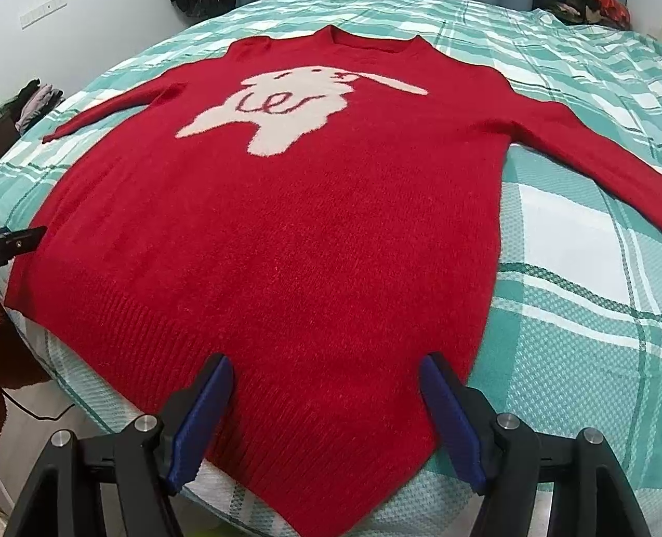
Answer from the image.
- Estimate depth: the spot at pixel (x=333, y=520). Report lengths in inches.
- Roughly 3.6 inches
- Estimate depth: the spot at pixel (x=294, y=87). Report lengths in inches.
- Roughly 10.3 inches
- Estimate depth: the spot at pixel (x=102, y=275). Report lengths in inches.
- Roughly 5.5 inches
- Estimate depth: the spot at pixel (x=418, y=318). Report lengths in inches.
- Roughly 4.6 inches
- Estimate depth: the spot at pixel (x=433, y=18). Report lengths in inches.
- Roughly 21.2 inches
